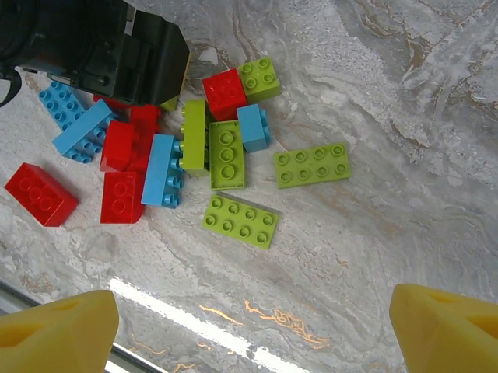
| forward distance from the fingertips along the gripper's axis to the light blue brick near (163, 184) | 6.6 in |
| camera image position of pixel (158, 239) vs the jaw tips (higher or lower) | higher |
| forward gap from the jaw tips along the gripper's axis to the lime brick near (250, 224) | 6.2 in |
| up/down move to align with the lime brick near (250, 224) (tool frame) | 2.8 in down |
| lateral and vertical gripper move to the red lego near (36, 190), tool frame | 8.1 in to the left, 2.2 in down |
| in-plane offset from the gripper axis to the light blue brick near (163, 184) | 2.9 in to the left, 1.5 in down |
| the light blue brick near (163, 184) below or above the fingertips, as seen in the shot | above |
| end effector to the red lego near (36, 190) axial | 7.6 in |
